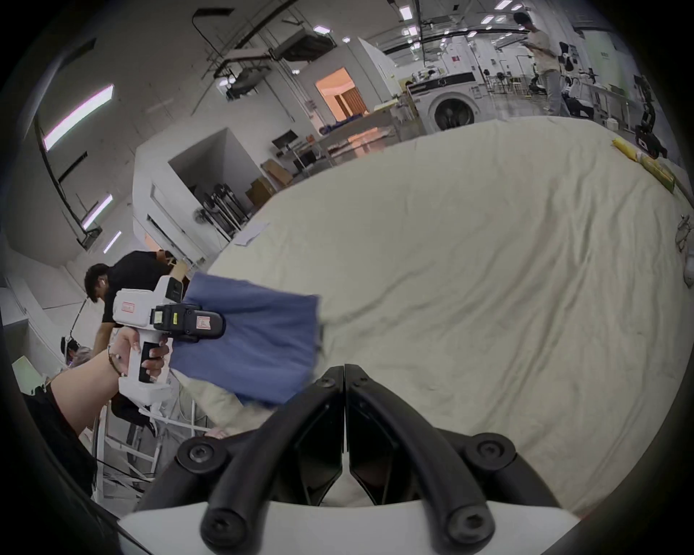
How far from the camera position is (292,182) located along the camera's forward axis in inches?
195.84

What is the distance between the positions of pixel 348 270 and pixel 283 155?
6.18 m

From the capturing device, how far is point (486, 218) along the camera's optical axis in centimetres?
28.0

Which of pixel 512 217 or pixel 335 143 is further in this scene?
pixel 335 143

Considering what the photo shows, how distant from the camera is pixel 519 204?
256 millimetres

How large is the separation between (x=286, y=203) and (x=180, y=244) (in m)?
5.53

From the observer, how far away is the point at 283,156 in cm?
514.3

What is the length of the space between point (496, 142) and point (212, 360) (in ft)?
2.79

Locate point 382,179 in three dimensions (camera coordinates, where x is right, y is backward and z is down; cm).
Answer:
(10.6, -56.8, -29.6)

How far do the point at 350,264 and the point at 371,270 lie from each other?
0.167 ft

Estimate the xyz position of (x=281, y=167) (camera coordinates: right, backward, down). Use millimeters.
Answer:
(-1860, -5029, -3103)

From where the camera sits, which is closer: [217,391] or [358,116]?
[217,391]

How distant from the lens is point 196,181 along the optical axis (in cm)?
494.5

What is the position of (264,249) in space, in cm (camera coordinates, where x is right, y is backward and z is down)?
(-27.6, -64.2, -9.6)

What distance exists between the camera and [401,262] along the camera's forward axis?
0.31 metres

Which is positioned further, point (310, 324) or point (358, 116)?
point (358, 116)

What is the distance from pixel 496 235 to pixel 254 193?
6031 mm

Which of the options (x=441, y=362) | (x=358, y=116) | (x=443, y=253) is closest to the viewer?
(x=441, y=362)

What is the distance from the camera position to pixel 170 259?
16.762ft

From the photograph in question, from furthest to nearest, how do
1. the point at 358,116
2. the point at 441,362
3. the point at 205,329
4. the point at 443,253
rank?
the point at 358,116
the point at 443,253
the point at 205,329
the point at 441,362

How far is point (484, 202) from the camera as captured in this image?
0.30 metres

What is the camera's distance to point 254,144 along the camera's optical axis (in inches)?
175.20

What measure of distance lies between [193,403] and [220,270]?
1292 mm
